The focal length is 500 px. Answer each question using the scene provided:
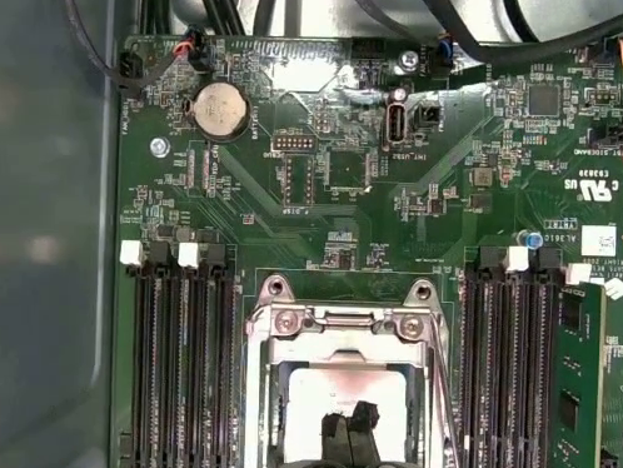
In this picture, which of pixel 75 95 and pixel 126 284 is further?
pixel 126 284

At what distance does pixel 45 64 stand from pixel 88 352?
0.099m

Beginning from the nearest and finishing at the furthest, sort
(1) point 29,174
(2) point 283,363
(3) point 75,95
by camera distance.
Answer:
(1) point 29,174
(3) point 75,95
(2) point 283,363

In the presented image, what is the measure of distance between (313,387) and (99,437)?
0.085m

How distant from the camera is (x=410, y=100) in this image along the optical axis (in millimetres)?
190

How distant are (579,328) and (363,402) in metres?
0.078

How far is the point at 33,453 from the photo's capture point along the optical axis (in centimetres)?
14.8

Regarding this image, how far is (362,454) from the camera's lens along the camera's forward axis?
127 millimetres

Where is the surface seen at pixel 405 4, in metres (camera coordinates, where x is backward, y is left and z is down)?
(-0.203, -0.039, -0.095)

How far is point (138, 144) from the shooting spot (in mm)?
193

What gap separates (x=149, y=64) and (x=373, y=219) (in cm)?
10.6

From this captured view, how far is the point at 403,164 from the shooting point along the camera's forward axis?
7.49 inches

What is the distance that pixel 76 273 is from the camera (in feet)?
0.561

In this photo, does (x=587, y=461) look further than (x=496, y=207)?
No

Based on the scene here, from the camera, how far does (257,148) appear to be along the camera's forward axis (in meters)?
0.192

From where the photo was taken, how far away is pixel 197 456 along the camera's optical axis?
0.191 metres

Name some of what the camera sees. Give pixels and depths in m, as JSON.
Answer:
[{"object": "cpu", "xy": [304, 393], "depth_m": 0.183}, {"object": "green motherboard", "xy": [330, 213], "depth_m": 0.191}]

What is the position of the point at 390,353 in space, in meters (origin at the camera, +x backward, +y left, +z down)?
(-0.183, -0.029, 0.044)
